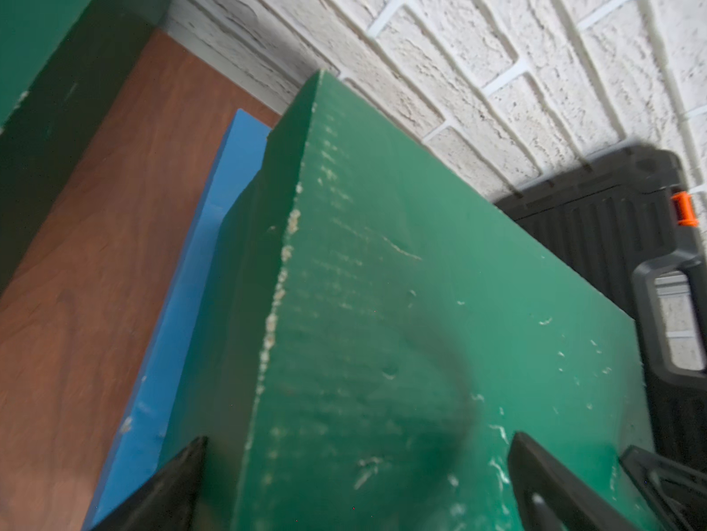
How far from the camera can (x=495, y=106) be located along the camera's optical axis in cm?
33.8

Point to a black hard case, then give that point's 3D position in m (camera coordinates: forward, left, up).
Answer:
(590, 230), at (0.368, -0.301, 0.041)

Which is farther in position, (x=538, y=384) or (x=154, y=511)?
(x=538, y=384)

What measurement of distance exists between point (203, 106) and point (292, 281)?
11.93 inches

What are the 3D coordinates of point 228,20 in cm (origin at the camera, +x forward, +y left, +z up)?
(31.1, 12.6, 23.2)

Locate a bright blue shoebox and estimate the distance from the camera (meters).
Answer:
(202, 257), 0.176 meters

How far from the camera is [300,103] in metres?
0.109

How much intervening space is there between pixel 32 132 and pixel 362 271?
0.625 ft

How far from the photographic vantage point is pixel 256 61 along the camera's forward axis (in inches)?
13.53

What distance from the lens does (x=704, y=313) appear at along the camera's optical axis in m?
0.296

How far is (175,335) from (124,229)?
14.4 cm

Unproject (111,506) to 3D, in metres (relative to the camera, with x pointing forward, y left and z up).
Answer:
(0.136, 0.108, -0.101)

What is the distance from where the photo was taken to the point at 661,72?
0.270 meters

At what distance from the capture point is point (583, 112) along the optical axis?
0.320 meters

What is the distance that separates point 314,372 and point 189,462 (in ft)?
0.135

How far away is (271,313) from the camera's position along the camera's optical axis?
0.251 ft

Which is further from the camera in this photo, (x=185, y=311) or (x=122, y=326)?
(x=122, y=326)

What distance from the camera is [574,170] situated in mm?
389

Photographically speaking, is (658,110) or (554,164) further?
(554,164)
